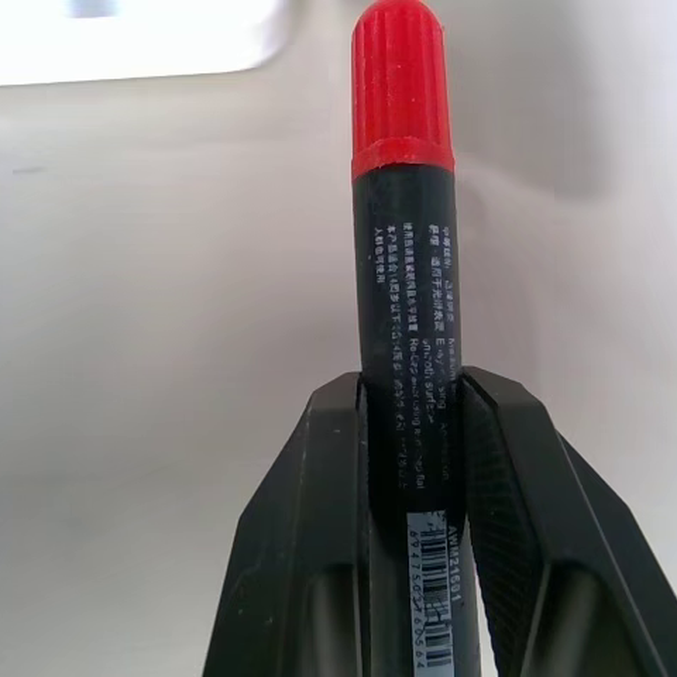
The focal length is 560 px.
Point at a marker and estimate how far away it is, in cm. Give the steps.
Pixel: (422, 593)
Edge pixels: (361, 341), (460, 336)
Apparent span = √((460 − 361)² + (341 − 336)²) = 99 px
Real span ≈ 1.6 cm
Distance = focal length × real span ÷ apparent span = 560 × 1.6 ÷ 99 = 9.1 cm
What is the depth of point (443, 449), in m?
0.084
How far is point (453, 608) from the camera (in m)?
0.084
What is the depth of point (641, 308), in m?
0.135
